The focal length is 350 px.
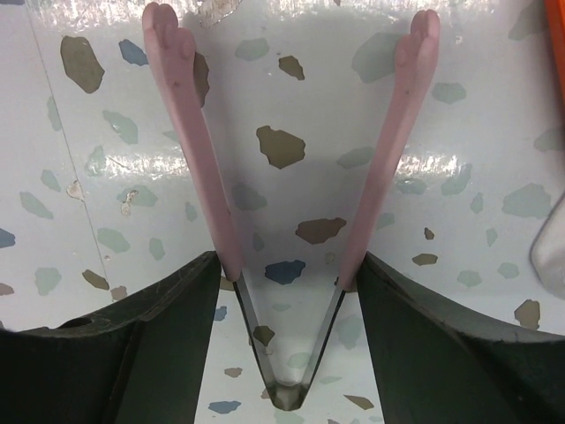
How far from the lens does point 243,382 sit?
19.1 centimetres

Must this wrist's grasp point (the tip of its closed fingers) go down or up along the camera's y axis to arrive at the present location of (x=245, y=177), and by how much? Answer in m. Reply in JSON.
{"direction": "up", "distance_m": 0.034}

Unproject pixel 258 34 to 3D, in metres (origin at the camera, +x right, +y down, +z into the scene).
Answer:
(-0.011, -0.062, 0.116)

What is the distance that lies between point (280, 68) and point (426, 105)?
0.174 ft

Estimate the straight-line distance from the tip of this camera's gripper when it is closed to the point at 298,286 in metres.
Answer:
0.018

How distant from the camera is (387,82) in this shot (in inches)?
4.71

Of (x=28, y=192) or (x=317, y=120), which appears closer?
(x=317, y=120)

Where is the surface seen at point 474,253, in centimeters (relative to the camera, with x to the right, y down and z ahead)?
(7.8, 1.5, 14.6)

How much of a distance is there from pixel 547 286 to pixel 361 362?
92 mm

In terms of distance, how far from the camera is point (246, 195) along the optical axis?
142mm

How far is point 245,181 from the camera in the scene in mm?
139

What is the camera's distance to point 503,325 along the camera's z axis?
0.072 m

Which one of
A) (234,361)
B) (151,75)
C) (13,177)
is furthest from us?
(234,361)

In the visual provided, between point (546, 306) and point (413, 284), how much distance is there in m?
0.096

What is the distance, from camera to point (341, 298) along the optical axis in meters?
0.161

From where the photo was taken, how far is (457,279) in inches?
6.00

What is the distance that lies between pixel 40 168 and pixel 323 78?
121mm

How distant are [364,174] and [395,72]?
1.48 inches

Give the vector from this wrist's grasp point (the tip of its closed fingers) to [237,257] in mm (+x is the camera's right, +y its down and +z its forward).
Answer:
(-21, -1, 1)

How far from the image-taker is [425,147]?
12.8cm

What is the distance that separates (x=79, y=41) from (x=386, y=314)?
0.455 feet

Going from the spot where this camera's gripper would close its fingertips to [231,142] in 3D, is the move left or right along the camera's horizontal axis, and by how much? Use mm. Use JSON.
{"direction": "left", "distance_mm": 21}

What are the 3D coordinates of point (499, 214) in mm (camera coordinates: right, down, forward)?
(84, -1, 138)

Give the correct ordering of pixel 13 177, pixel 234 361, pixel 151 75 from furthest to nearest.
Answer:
pixel 234 361
pixel 13 177
pixel 151 75

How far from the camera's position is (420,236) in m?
0.144

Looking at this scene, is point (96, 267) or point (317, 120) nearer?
point (317, 120)

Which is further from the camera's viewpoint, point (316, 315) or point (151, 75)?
point (316, 315)
